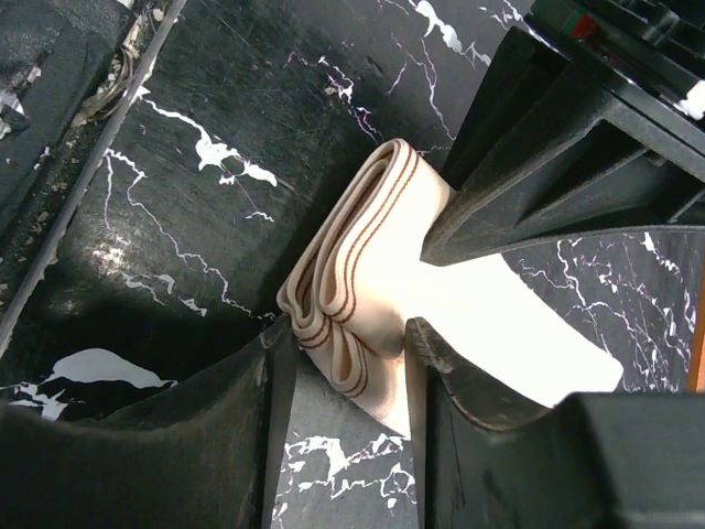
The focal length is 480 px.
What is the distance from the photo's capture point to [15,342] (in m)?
0.109

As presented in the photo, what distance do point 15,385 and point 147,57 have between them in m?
0.084

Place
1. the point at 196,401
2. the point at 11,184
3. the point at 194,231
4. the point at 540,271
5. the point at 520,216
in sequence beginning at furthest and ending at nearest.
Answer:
the point at 540,271
the point at 520,216
the point at 194,231
the point at 11,184
the point at 196,401

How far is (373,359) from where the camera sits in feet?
0.492

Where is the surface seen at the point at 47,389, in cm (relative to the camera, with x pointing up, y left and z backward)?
(-2.9, 7.1, -11.4)

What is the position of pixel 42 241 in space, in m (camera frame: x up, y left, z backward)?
(0.005, 0.071, -0.112)

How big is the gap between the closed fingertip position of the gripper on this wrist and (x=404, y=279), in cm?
2.5

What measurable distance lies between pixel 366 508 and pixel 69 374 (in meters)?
0.119

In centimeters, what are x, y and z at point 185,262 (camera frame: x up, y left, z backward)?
(0.0, 4.5, -13.2)

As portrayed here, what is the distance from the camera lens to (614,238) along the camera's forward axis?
12.32 inches

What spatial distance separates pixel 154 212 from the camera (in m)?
0.127

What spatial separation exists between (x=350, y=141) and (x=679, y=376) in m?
0.429

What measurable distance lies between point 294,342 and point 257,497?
0.174 feet

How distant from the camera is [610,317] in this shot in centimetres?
31.8

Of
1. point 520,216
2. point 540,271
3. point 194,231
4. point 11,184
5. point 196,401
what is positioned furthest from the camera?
point 540,271

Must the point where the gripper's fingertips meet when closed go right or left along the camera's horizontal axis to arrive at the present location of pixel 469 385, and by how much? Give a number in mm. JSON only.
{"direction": "right", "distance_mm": 23}

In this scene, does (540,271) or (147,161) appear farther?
(540,271)

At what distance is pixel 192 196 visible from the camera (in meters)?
0.133

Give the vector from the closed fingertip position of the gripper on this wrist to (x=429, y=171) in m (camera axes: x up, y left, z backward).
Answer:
(0.050, -0.026, -0.007)

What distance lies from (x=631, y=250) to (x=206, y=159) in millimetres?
315

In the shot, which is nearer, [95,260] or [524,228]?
[95,260]

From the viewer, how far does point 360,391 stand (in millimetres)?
147

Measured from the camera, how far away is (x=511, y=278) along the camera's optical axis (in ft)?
0.679

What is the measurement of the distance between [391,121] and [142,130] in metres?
0.089

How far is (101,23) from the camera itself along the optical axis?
0.117 meters

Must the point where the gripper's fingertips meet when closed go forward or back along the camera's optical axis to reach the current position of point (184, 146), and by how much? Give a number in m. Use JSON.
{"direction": "back", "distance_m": 0.019}

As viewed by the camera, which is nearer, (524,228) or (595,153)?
(595,153)
